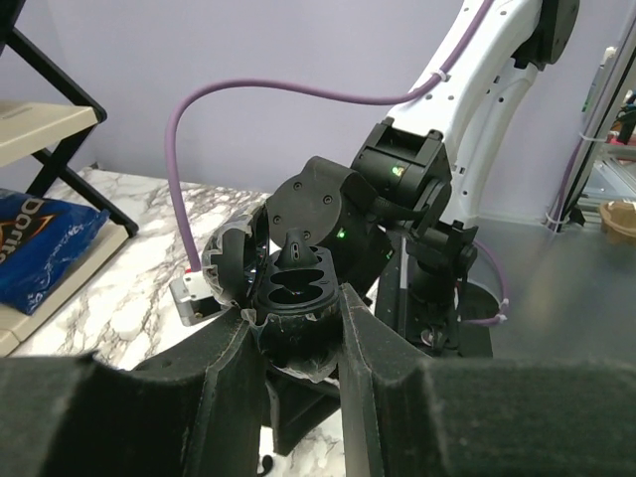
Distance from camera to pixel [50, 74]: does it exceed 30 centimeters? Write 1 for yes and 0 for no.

1

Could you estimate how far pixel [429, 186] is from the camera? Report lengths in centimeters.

31.2 centimeters

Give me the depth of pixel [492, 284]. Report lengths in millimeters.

627 millimeters

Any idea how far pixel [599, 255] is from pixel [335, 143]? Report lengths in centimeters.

53.8 centimeters

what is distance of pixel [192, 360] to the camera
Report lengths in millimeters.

78 millimeters

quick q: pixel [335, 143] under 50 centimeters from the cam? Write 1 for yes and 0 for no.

0

